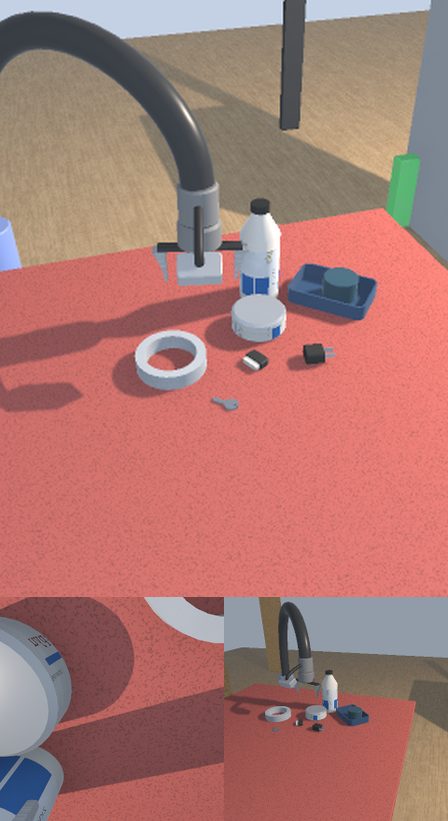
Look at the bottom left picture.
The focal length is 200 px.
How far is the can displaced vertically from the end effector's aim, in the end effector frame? up by 5.8cm
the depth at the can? about 10.8cm
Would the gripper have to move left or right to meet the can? left
